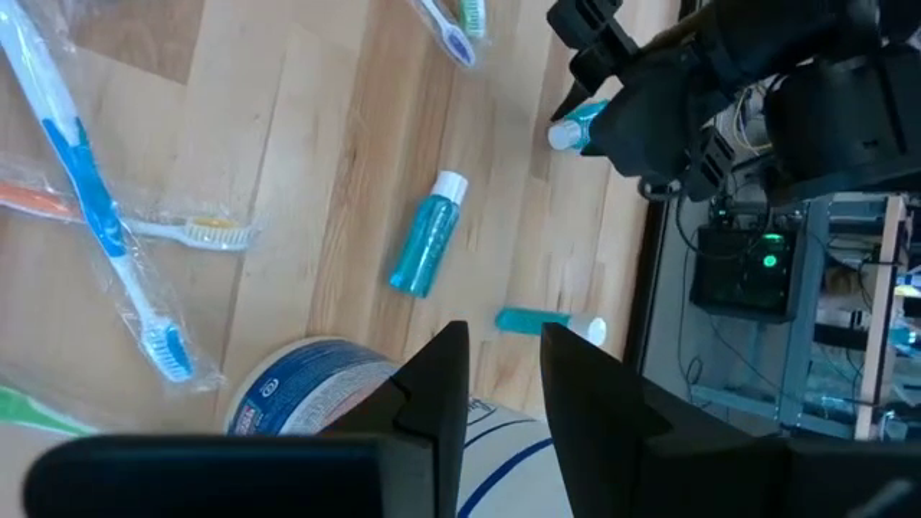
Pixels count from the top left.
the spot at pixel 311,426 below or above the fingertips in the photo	below
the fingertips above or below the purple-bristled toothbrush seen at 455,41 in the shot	below
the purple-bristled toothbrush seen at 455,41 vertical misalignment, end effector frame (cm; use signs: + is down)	-8.6
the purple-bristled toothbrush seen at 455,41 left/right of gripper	left
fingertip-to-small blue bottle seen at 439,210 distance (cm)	22.2
